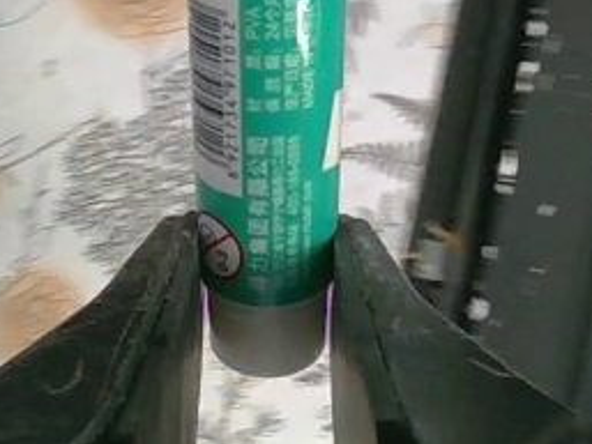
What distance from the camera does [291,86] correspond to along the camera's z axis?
11.6cm

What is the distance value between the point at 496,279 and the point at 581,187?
0.156 feet

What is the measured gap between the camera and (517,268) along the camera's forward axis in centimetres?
35.4

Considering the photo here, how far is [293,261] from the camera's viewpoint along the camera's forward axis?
13.2 centimetres

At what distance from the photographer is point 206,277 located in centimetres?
13.7

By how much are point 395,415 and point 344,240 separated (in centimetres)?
5.4

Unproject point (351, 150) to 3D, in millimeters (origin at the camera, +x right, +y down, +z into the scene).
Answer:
(18, -24, 323)

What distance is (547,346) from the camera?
0.364 m

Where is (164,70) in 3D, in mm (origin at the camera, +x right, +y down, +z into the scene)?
(-39, -46, 295)

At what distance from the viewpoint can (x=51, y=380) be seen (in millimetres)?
86

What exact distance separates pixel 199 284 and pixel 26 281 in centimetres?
17.0

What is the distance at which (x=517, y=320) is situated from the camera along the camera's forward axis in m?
0.356

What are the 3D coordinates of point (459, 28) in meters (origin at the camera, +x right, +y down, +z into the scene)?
(0.056, -0.066, 0.334)

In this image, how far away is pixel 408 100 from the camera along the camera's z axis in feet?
1.078

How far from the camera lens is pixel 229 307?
0.447 feet
